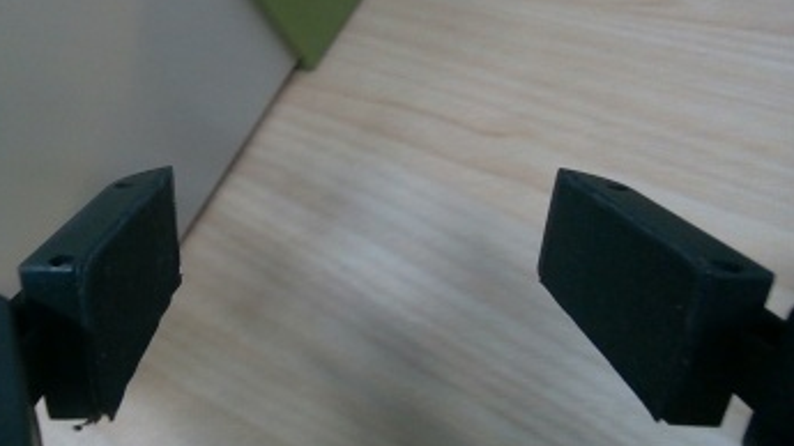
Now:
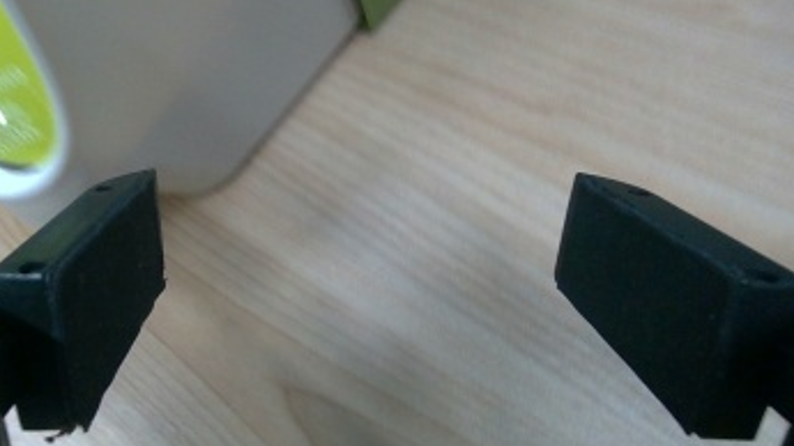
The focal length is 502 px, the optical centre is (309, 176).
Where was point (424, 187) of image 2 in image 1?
[377, 235]
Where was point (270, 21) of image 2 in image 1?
[187, 90]
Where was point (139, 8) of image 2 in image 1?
[15, 121]
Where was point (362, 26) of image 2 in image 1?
[298, 67]
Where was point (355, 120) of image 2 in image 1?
[301, 169]
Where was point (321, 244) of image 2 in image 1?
[273, 313]
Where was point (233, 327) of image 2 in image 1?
[187, 418]
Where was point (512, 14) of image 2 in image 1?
[455, 33]
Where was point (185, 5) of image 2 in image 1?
[75, 103]
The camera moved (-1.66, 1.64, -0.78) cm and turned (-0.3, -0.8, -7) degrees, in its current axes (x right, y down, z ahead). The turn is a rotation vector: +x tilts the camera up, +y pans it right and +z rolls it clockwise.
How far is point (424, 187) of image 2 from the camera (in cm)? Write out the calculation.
In image 1: (377, 235)
Lens distortion: small
With the camera's turn undone = (377, 235) rotated by (0.3, 0.8, 7) degrees = (377, 241)
Disparity in y = 241 − 187 = 54 px
Pixels from centre = 241 − 176 = 65 px
Depth = (focal length × move down − pixels from centre × move ahead) ÷ disparity = (502 × 1.64 − 65 × (-0.78)) ÷ 54 = (823.28 − (-50.7)) ÷ 54 = 873.98 ÷ 54 = 16.2 cm
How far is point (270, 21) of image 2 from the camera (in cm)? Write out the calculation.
In image 1: (187, 90)
Lens distortion: small
With the camera's turn undone = (187, 90) rotated by (0.3, 0.8, 7) degrees = (206, 74)
Disparity in x = 206 − 270 = -64 px
Pixels from centre = 206 − 309 = -103 px
Depth = (focal length × move right − pixels from centre × move ahead) ÷ disparity = (502 × (-1.66) − (-103) × (-0.78)) ÷ (-64) = (-833.32 − 80.34) ÷ (-64) = -913.66 ÷ (-64) = 14.3 cm
